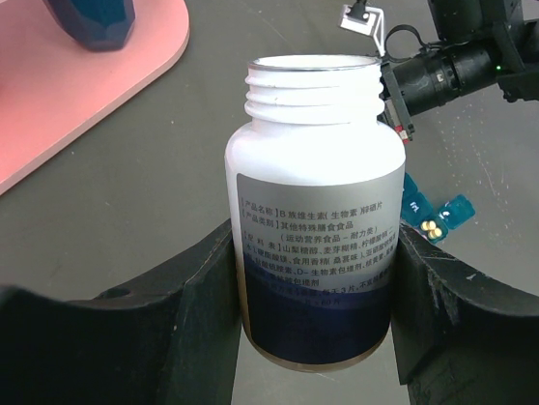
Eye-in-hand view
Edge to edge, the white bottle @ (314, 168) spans two inches.
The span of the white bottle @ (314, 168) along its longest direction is three inches.
